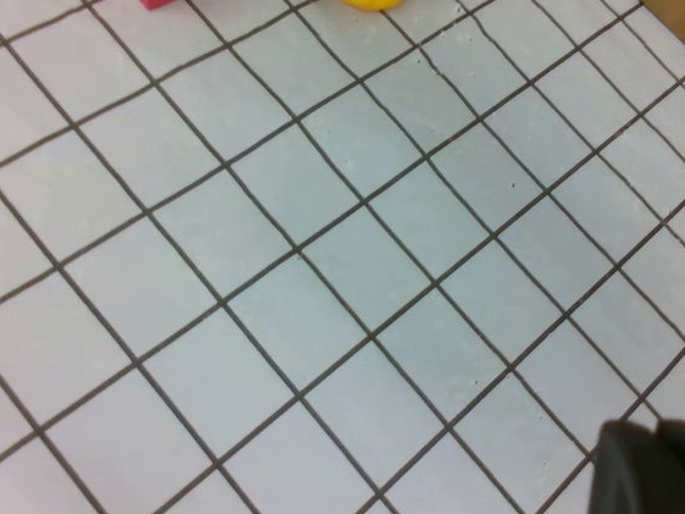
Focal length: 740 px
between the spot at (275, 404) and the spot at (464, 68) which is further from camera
The spot at (464, 68), I'd say.
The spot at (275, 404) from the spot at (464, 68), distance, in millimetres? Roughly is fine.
Estimated: 195 mm.
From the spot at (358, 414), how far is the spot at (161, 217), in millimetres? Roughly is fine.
~112 mm
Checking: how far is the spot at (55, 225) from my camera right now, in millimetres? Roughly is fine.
291 mm from the camera.
